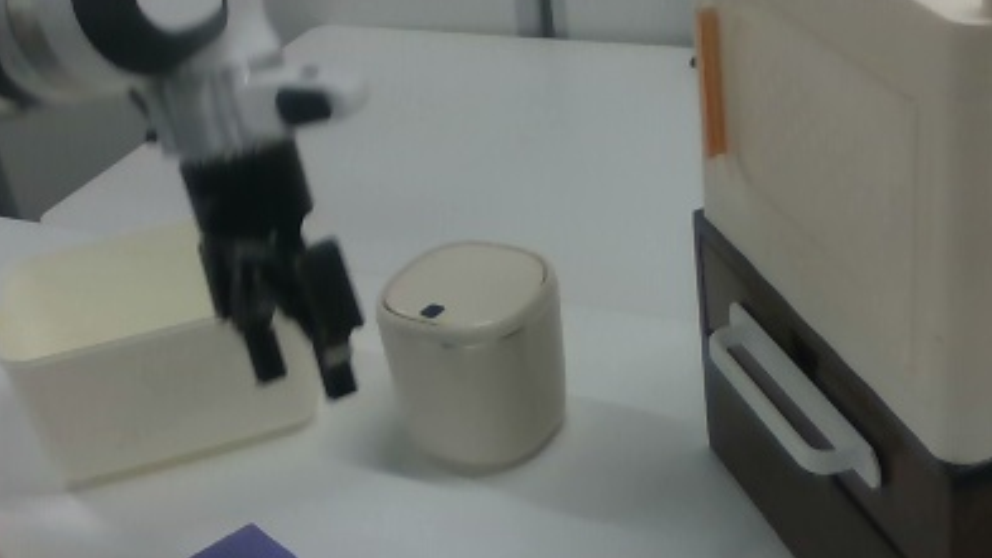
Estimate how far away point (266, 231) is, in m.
0.94
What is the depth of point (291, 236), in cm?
94.4
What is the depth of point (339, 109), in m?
0.91
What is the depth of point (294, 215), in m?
0.94
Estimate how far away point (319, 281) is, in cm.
92.1
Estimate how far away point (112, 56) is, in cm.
81.4
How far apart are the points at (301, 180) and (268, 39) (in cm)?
8.8
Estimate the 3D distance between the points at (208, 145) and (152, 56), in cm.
9.1
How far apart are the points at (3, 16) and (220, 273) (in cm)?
25.2
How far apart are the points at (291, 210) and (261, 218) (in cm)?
2.1
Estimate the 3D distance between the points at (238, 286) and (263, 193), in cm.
7.8
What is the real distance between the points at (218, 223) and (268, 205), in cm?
3.3
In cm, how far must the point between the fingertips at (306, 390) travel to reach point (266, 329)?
5.8
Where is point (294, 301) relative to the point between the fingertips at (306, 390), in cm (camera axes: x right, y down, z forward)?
-0.3, -5.6, -4.1
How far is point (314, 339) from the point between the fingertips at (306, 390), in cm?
7.2
